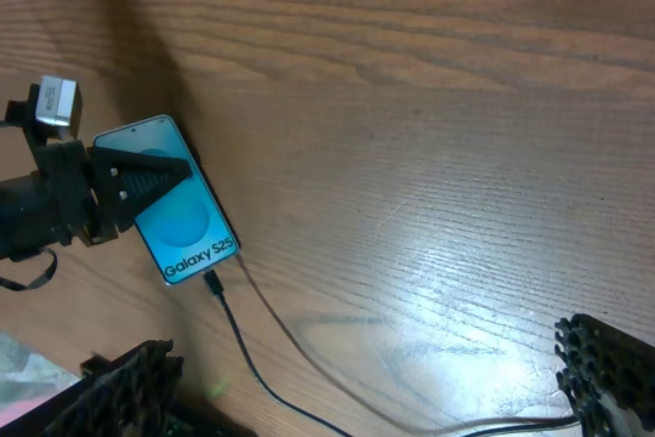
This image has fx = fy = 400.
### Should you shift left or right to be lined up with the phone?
Left

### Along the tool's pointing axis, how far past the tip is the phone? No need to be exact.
Approx. 24 centimetres

